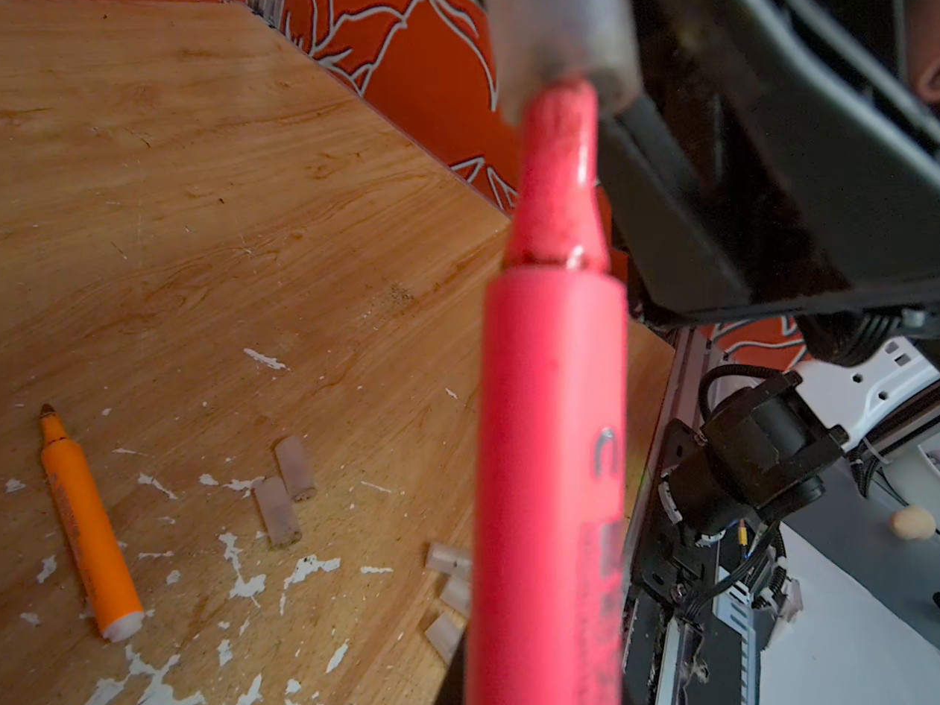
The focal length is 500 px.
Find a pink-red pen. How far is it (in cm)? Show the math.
Position in the image: (549, 505)
Edges: (477, 447), (625, 450)
Size in pixels = √((625 - 477)² + (450 - 447)²) = 148 px
True size ≈ 1.5 cm
Distance = focal length · true size / size in pixels = 500 · 1.5 / 148 = 5.1 cm
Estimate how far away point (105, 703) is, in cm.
21.4
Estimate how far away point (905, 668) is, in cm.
47.6
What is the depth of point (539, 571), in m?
0.046
